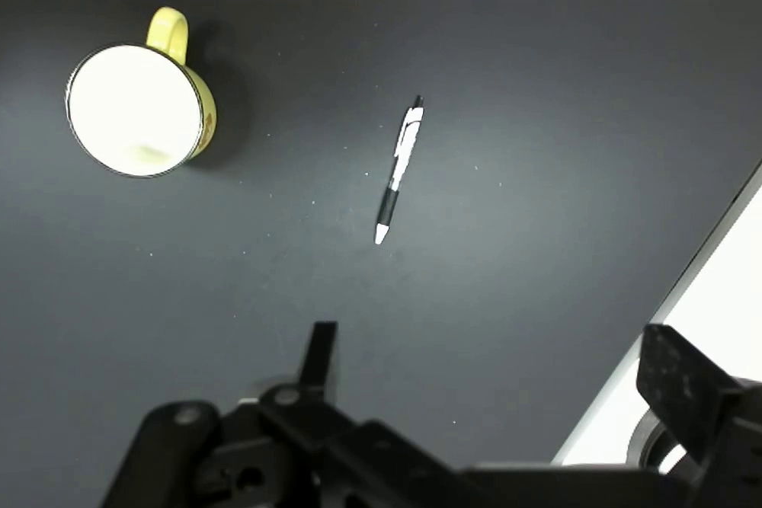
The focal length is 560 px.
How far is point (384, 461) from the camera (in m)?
0.088
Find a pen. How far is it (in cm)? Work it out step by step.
Location: (413, 115)
Endpoints: (375, 243), (419, 96)
Apparent size = sqrt((419 - 375)^2 + (243 - 96)^2) = 153 px
Physical size ≈ 14.2 cm
Distance from the camera = focal length * physical size / apparent size = 560 * 14.2 / 153 = 52.0 cm
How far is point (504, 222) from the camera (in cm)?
55.1
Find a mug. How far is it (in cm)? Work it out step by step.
Location: (139, 97)
Endpoints: (80, 145), (193, 72)
Apparent size = sqrt((193 - 80)^2 + (145 - 72)^2) = 135 px
Physical size ≈ 10.0 cm
Distance from the camera = focal length * physical size / apparent size = 560 * 10.0 / 135 = 41.5 cm
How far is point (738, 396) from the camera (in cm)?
12.1
